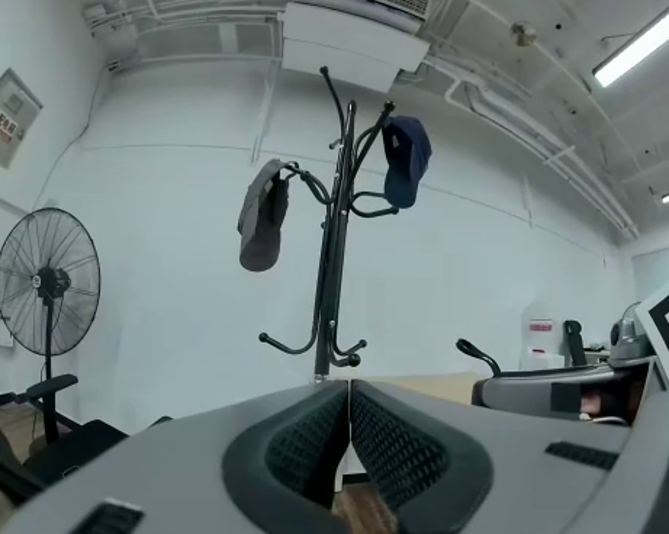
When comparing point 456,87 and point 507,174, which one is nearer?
point 456,87

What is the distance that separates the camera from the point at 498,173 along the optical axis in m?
1.907

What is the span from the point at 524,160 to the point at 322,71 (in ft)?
9.903

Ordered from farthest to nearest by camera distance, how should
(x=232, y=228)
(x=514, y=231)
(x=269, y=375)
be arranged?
1. (x=514, y=231)
2. (x=232, y=228)
3. (x=269, y=375)

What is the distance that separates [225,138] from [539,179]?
349.2cm

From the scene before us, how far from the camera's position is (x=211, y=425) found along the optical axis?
62 millimetres

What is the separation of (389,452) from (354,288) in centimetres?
132.3

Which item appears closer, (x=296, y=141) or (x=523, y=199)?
(x=296, y=141)

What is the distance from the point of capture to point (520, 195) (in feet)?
6.316

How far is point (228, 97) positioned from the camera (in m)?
1.514

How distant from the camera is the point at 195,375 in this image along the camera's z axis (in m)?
1.098

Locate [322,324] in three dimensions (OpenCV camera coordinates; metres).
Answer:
(-0.025, 0.119, 0.449)

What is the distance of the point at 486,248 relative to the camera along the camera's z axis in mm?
1672

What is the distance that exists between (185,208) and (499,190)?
2.756 m

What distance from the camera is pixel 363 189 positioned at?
156.5cm

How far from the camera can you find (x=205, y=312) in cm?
118.6

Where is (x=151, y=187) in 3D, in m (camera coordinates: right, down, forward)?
(-1.288, -0.562, 1.274)
